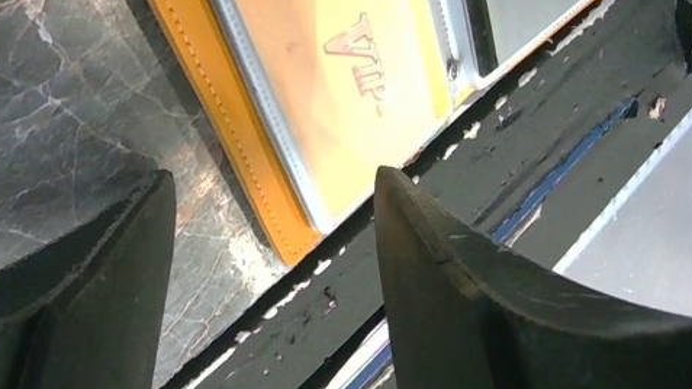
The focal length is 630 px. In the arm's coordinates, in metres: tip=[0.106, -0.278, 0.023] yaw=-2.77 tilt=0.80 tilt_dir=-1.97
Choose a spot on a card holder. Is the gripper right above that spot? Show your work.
Card holder: at (302, 135)
Where the gripper would land: (247, 168)
Gap right in the image ≈ 0.015 m
Gap up in the image ≈ 0.007 m
Image right, in the arm's axes = (cos(yaw), sin(yaw)) = (cos(-2.77), sin(-2.77)) = (-0.932, -0.363)
Image up, in the arm's axes = (-sin(yaw), cos(yaw)) = (0.363, -0.932)
Move = gap right × image right + gap up × image up = 0.015 × (-0.932, -0.363) + 0.007 × (0.363, -0.932) = (-0.011, -0.012) m
New position = tip + move = (0.106, -0.278) + (-0.011, -0.012) = (0.095, -0.290) m
Length of the move = √((-0.011)² + (-0.012)²) = 0.016 m
Lined up (within 0.02 m)? 0.016 < 0.02, so yes
